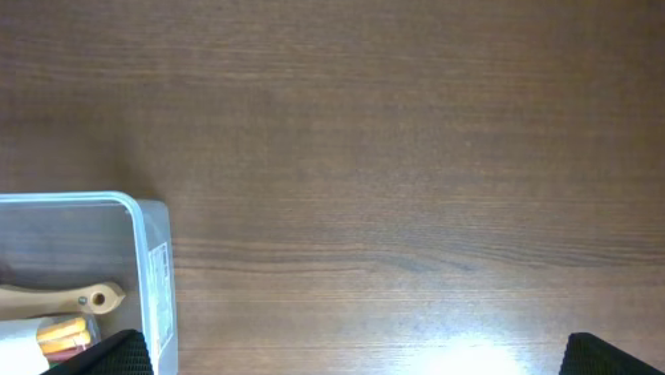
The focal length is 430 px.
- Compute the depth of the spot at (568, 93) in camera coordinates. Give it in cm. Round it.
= 42
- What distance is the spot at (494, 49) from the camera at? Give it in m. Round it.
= 0.41
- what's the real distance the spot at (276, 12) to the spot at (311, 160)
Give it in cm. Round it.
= 14
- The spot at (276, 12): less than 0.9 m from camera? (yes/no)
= yes
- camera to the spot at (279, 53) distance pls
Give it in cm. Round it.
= 40
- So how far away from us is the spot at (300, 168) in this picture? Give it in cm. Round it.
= 40
